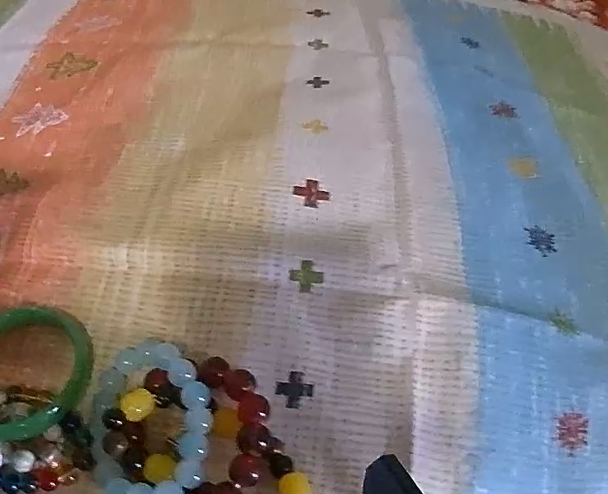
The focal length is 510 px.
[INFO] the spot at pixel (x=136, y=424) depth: 18.6 cm
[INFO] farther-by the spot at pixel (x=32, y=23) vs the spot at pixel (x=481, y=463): 20.4 cm
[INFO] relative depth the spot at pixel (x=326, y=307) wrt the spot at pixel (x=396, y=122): -9.3 cm
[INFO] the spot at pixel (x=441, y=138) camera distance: 32.3 cm
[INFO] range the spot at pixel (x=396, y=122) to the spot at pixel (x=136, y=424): 24.7 cm
